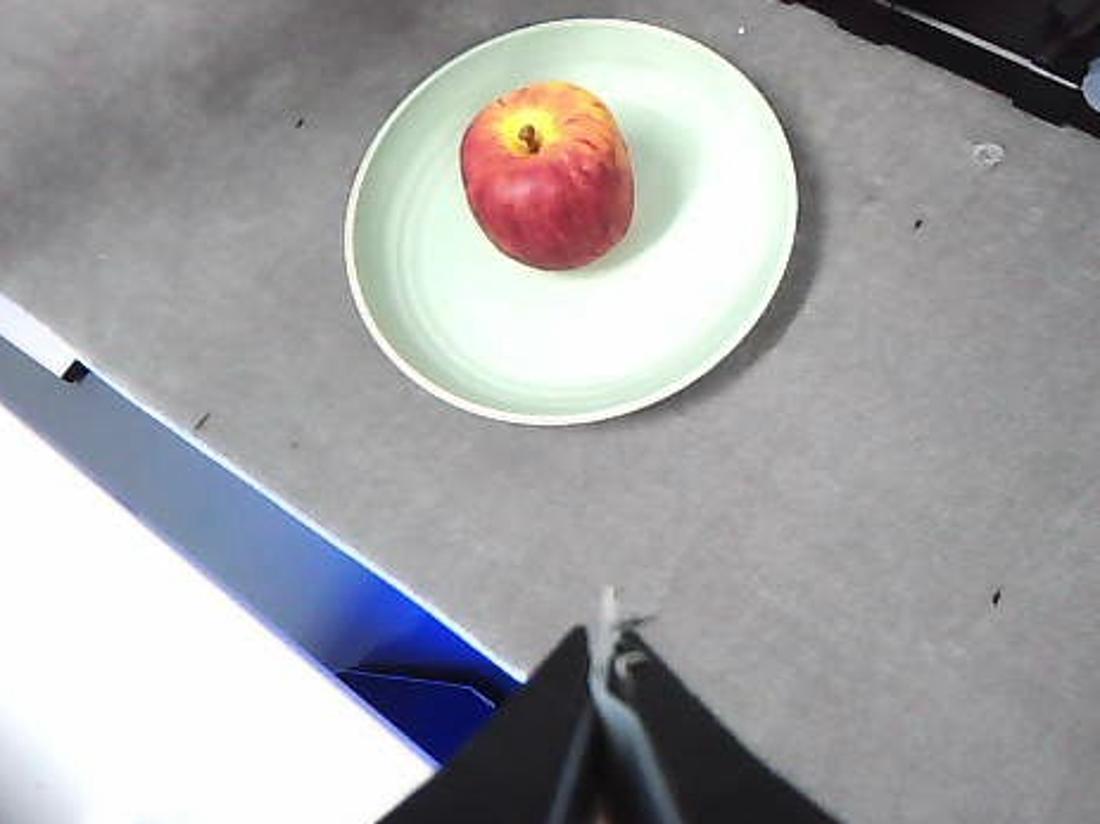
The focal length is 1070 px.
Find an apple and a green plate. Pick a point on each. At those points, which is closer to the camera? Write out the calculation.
Apple: pixel (547, 174), depth: about 42.0 cm
Green plate: pixel (673, 283), depth: about 46.7 cm
Depths: 42.0 < 46.7
Closer: apple
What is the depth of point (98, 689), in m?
0.445
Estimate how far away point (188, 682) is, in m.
0.442
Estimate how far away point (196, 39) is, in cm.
55.5
